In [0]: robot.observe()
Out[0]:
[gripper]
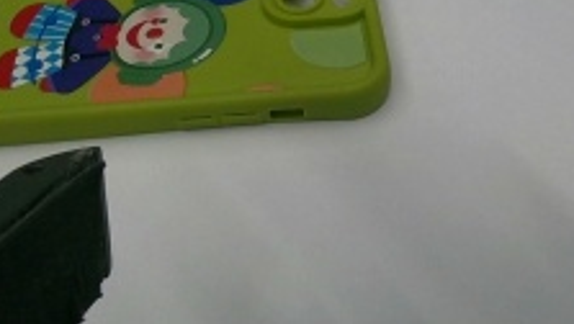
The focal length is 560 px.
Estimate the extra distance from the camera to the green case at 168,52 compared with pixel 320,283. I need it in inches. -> 1.5 inches
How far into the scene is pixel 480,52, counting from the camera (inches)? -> 7.6 inches
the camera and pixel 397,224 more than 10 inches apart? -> Nope
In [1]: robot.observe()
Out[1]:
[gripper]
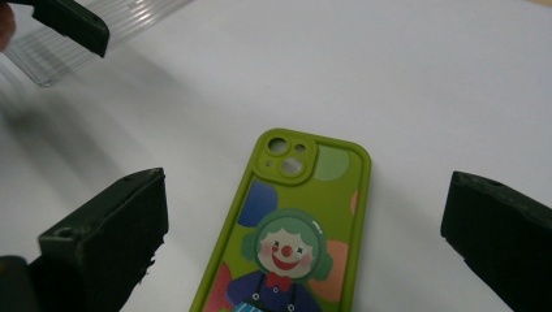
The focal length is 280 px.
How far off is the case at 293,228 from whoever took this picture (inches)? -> 6.2 inches
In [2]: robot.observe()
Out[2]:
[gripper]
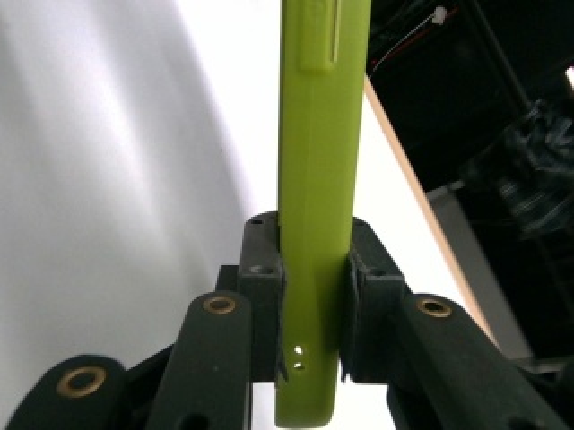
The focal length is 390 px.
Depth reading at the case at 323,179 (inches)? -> 3.1 inches
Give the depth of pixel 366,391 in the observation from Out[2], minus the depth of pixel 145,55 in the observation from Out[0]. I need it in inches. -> 1.5 inches
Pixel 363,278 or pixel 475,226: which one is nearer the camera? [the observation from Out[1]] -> Pixel 475,226
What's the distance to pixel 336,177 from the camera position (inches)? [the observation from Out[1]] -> 6.8 inches
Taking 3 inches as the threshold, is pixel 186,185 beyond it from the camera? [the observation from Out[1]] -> Yep
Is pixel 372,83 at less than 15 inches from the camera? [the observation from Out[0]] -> Yep
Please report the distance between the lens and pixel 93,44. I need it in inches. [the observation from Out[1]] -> 6.8 inches
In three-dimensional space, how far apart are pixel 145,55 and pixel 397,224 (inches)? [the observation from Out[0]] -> 3.9 inches
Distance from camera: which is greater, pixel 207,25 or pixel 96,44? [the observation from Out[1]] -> Pixel 207,25
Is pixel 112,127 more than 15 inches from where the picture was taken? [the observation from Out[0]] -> Nope
